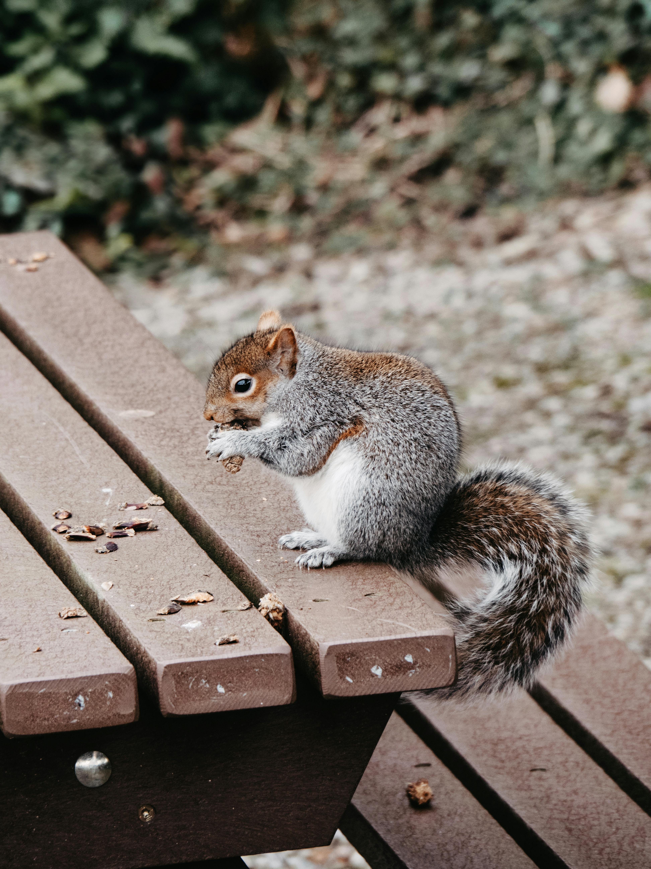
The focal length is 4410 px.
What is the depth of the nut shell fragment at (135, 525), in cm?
342.7
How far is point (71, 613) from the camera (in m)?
3.287
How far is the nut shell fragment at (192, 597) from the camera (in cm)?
331.7
